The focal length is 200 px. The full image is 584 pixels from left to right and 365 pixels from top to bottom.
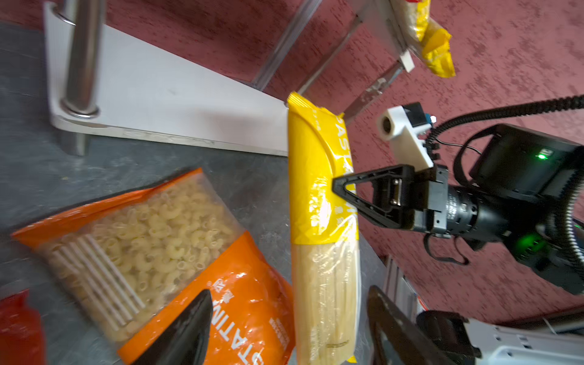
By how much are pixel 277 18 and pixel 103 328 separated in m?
0.725

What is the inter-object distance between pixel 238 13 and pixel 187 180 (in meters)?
0.458

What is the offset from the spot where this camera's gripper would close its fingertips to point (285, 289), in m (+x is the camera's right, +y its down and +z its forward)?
(-0.006, 0.094, 0.200)

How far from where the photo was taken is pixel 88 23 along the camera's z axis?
16.5 cm

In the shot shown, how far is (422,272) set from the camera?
635mm

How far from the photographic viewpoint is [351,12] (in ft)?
1.933

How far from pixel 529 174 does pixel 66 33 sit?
0.535 m

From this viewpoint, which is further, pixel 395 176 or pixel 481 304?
pixel 481 304

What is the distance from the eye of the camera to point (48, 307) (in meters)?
0.176

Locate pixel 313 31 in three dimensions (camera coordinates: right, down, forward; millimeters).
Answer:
(74, -445, 652)

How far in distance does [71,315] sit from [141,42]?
369 millimetres

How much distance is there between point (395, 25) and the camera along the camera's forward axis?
0.292 m

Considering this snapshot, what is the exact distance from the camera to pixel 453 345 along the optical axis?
304 millimetres

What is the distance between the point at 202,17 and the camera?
47.0 centimetres

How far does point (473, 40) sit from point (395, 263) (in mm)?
592

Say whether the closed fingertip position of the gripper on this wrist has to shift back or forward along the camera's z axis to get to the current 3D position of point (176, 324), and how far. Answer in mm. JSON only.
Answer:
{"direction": "back", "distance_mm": 22}

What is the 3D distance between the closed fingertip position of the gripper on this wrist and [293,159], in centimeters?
15.8

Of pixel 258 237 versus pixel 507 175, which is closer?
pixel 507 175

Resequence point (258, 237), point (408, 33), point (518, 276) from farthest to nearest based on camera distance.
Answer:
point (518, 276) → point (258, 237) → point (408, 33)

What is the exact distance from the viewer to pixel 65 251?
18.0 cm

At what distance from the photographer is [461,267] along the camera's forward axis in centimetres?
58.0

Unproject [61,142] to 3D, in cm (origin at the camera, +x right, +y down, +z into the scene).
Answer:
(-27.0, -4.3, 24.2)

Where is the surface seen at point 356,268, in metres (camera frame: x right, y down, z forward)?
(0.075, 0.092, 0.231)

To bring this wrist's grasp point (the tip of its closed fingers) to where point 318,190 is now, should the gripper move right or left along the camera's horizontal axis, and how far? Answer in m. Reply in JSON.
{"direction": "right", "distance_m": 0.032}

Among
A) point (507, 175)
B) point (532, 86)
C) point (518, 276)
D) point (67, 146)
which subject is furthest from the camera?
point (518, 276)

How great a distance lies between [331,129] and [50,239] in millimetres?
288

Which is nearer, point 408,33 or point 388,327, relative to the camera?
point 388,327
